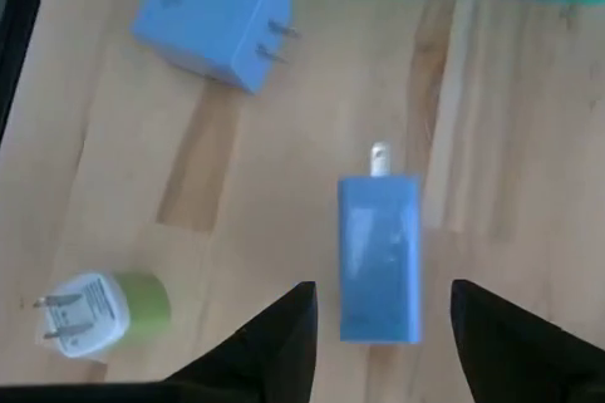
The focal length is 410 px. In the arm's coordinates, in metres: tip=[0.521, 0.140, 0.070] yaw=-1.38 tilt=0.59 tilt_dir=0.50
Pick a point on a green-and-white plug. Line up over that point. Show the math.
Green-and-white plug: at (102, 311)
Going straight down, the gripper lands at: (399, 297)
Gap right in the picture ≈ -0.116 m
Gap up in the picture ≈ -0.006 m
Picture right, in the arm's axes = (cos(yaw), sin(yaw)) = (cos(-1.38), sin(-1.38)) = (0.190, -0.982)
Picture up, in the arm's axes = (-sin(yaw), cos(yaw)) = (0.982, 0.190)
Move = gap right × picture right + gap up × picture up = -0.116 × (0.190, -0.982) + (-0.006) × (0.982, 0.190) = (-0.028, 0.113) m
New position = tip + move = (0.521, 0.140) + (-0.028, 0.113) = (0.493, 0.253) m
Distance to move = √((-0.028)² + 0.113²) = 0.116 m
Lined up already (within 0.02 m)? 0.116 ≥ 0.02, so no
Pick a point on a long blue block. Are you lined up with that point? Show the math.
Long blue block: at (380, 256)
Going straight down, the gripper lands at: (399, 297)
Gap right in the picture ≈ -0.006 m
Gap up in the picture ≈ 0.013 m
Picture right, in the arm's axes = (cos(yaw), sin(yaw)) = (cos(-1.38), sin(-1.38)) = (0.190, -0.982)
Picture up, in the arm's axes = (-sin(yaw), cos(yaw)) = (0.982, 0.190)
Move = gap right × picture right + gap up × picture up = -0.006 × (0.190, -0.982) + 0.013 × (0.982, 0.190) = (0.012, 0.008) m
New position = tip + move = (0.521, 0.140) + (0.012, 0.008) = (0.533, 0.148) m
Distance to move = √(0.012² + 0.008²) = 0.014 m
Lined up (within 0.02 m)? 0.014 < 0.02, so yes
